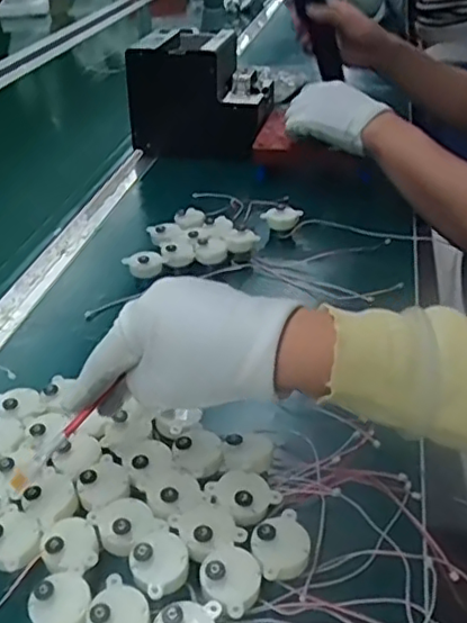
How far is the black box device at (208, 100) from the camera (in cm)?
91.2
